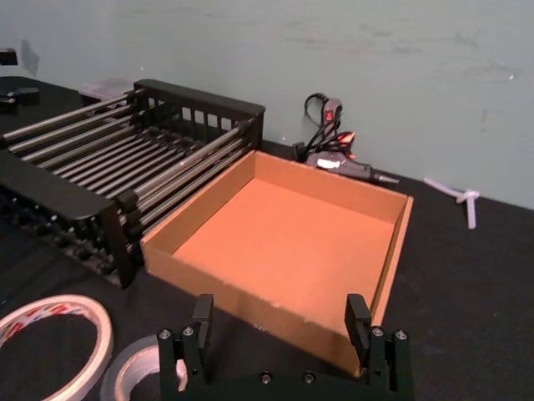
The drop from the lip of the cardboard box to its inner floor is 3.7 centimetres.
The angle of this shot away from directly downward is 55 degrees.
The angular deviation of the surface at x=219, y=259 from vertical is 89 degrees.
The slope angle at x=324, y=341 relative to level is 90 degrees.
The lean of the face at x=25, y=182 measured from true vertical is 87 degrees.
